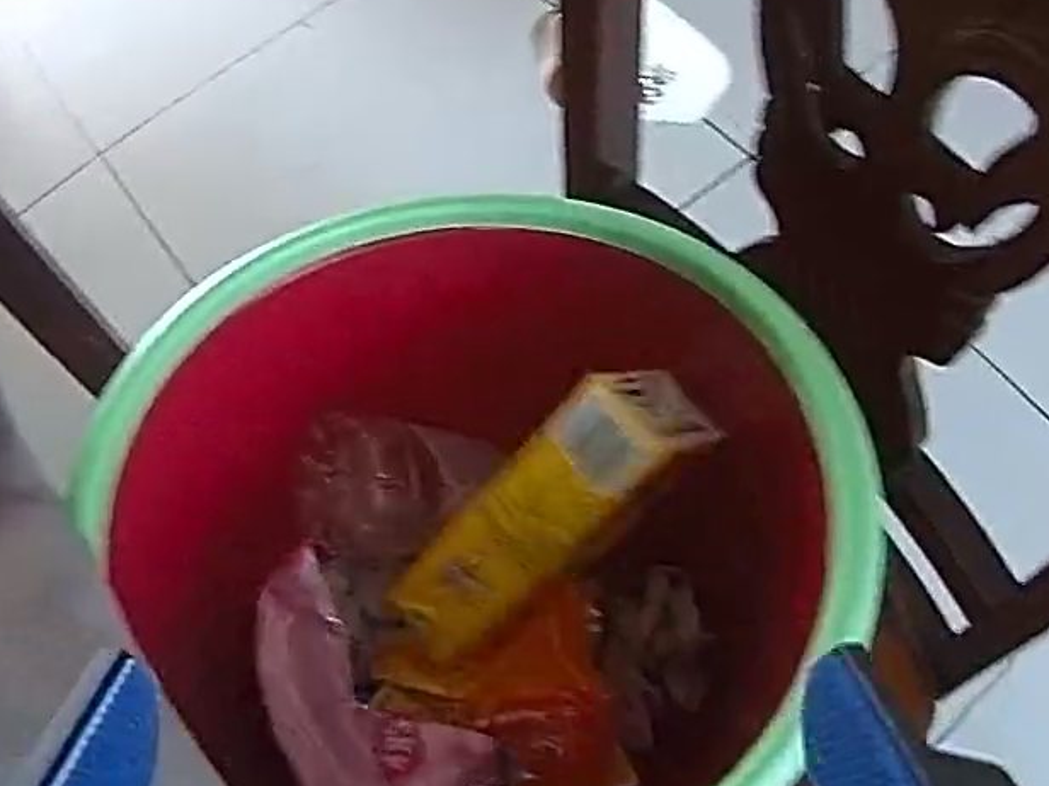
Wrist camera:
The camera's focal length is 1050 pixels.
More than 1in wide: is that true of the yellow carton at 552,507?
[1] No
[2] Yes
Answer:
2
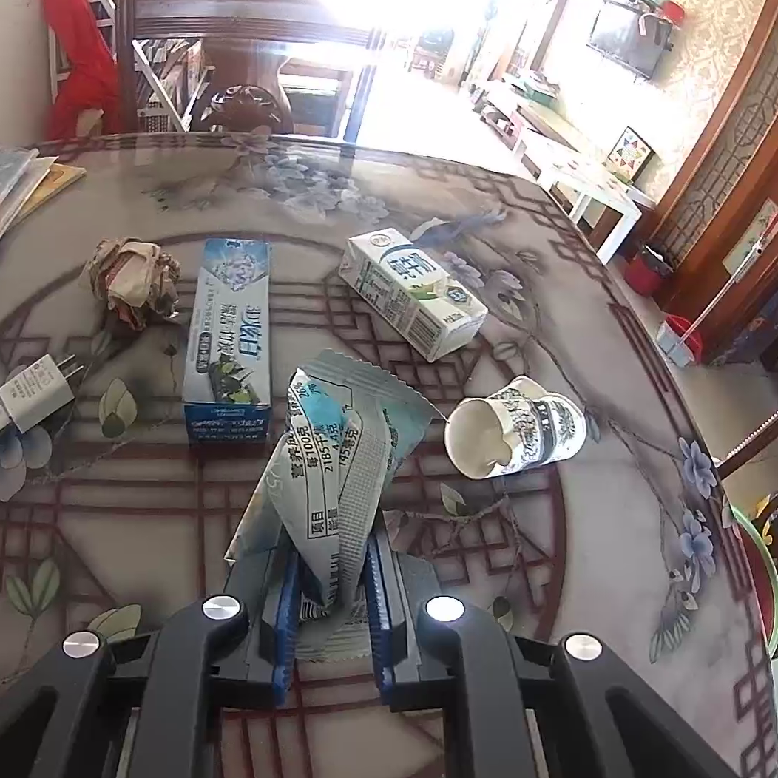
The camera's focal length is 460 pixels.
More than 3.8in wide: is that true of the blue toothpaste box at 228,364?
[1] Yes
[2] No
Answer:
2
